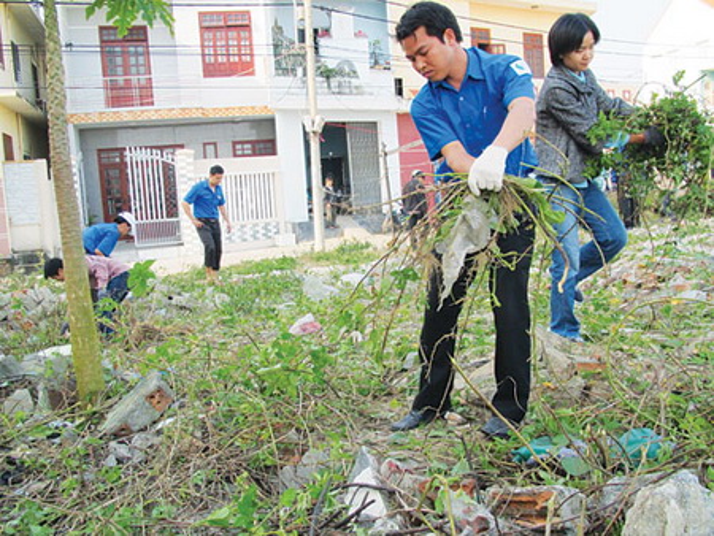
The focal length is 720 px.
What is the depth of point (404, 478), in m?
2.21
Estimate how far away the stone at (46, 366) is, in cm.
366.8
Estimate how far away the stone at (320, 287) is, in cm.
698.0
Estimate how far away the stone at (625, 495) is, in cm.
197.8
